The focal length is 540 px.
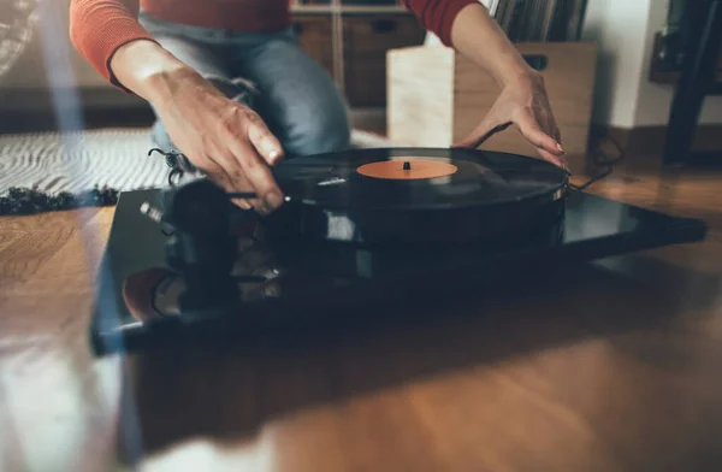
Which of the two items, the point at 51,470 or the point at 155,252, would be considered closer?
the point at 51,470

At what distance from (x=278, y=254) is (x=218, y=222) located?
60 mm

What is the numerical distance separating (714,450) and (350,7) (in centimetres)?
306

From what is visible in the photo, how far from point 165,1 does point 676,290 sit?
3.79 feet

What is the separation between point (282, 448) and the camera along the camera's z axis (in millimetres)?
333

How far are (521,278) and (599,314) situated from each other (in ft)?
0.30

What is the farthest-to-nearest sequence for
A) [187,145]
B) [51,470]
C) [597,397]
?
1. [187,145]
2. [597,397]
3. [51,470]

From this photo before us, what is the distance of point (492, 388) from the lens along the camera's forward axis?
39 centimetres

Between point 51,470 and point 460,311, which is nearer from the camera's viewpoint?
point 51,470

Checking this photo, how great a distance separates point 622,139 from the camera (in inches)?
60.8

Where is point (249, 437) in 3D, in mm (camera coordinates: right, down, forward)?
(-71, 128, 344)

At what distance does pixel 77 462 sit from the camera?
321 millimetres

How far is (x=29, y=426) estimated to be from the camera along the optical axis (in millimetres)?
357

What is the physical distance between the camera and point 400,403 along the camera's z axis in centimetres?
37

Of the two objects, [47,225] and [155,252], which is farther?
[47,225]

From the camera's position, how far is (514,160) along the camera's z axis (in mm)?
617

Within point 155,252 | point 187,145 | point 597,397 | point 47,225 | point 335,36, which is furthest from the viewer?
point 335,36

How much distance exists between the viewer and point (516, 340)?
1.49 ft

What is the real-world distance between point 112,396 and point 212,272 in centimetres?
11

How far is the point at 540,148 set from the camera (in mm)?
690

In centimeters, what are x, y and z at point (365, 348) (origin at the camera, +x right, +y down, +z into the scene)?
(0, 9, 44)

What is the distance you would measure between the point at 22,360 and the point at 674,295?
23.3 inches

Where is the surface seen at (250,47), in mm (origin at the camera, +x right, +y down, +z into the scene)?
(-268, -459, 1316)
